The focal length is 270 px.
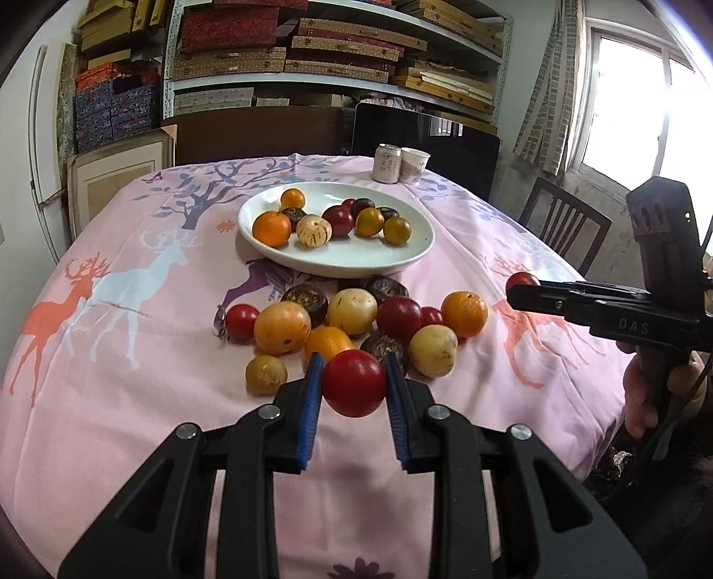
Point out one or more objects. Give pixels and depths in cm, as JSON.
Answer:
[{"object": "pink deer-print tablecloth", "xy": [134, 392], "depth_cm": 14.5}]

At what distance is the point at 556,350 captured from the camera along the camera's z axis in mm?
240

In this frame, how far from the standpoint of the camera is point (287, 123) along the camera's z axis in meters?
1.09

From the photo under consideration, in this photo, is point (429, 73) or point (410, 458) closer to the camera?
point (410, 458)

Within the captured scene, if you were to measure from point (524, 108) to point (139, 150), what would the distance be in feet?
7.07

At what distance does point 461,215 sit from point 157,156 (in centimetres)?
125.8

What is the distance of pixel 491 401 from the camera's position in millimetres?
189

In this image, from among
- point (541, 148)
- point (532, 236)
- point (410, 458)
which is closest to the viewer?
point (410, 458)

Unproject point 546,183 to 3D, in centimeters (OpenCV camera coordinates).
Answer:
(74.2, -42.1, 79.2)

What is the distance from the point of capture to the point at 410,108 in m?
1.31

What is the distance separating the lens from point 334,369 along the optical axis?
0.353ft

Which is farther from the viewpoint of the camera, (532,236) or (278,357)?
(532,236)

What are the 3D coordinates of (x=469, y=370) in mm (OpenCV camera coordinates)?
(101, 66, 214)

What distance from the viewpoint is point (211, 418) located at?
151mm

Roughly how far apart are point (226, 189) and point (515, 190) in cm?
168.5

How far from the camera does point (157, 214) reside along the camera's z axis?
1.184 ft

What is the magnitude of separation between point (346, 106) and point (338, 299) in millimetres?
1415

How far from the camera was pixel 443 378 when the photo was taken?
0.21 metres
